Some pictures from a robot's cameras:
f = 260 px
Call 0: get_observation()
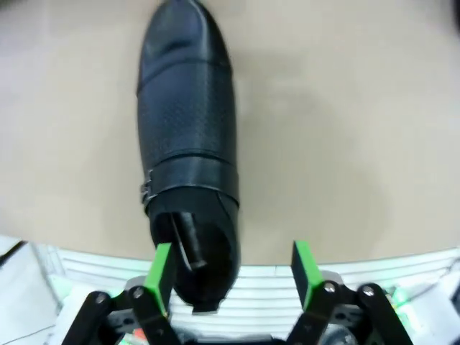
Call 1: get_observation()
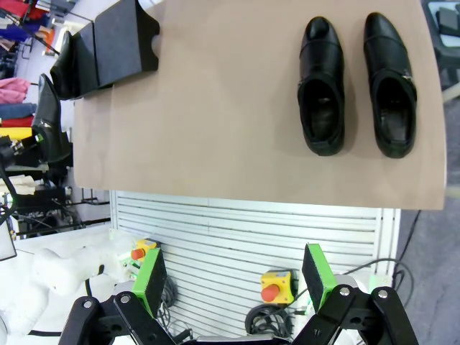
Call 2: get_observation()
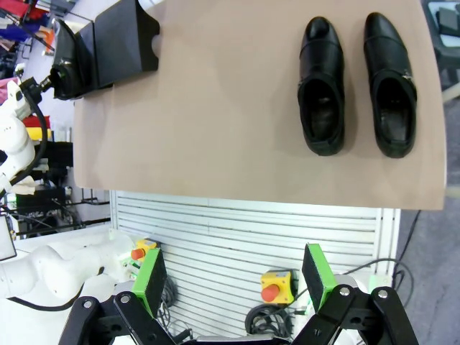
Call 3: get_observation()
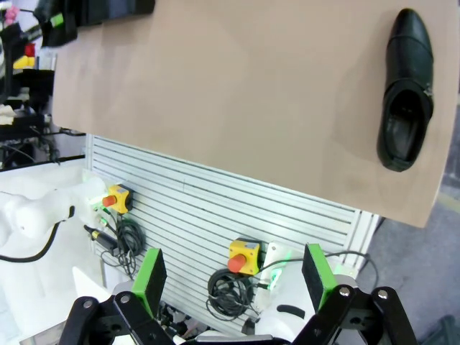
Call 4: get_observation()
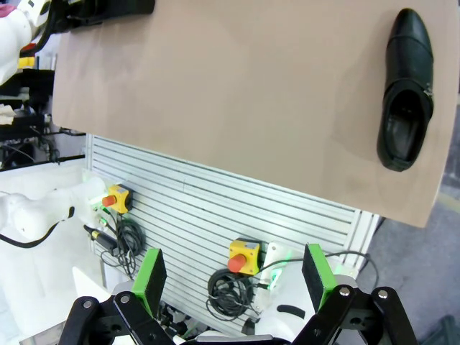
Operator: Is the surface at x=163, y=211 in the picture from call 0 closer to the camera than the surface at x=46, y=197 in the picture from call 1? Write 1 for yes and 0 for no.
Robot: 1
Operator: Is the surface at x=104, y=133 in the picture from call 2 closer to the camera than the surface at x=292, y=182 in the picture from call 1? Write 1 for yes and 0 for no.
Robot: 0
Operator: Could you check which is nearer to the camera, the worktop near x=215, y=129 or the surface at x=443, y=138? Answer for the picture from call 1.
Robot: The surface at x=443, y=138.
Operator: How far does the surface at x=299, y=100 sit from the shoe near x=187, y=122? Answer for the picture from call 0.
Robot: 11.2 centimeters.
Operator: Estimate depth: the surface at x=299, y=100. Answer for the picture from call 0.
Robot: 23.3 centimeters.
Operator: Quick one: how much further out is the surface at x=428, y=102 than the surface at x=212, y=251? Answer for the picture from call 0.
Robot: 3.2 centimeters.
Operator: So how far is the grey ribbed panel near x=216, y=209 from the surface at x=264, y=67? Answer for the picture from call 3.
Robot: 41.3 centimeters.
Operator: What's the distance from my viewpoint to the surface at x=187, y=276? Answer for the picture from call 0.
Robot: 19.5 centimeters.
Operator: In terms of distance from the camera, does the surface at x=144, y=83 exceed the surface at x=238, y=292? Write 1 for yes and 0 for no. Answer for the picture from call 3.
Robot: 0
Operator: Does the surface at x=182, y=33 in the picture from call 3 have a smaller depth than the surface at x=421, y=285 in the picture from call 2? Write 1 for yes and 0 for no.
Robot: 1
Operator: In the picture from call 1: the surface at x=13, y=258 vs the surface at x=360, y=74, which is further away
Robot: The surface at x=13, y=258.
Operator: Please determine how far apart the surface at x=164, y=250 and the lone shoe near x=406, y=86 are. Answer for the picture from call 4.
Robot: 83.3 centimeters.
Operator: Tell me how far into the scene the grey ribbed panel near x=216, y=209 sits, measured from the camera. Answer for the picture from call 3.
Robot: 72.7 centimeters.
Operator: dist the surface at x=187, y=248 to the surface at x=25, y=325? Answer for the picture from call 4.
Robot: 113.1 centimeters.
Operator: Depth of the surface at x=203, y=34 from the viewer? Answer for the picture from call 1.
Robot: 59.0 centimeters.
